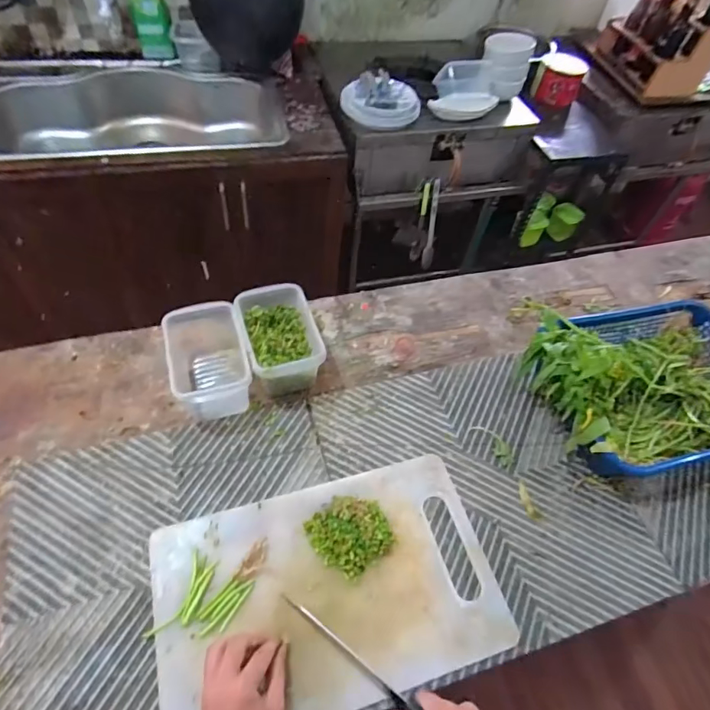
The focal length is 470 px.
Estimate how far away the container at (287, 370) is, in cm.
73.2
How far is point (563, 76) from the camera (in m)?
1.521
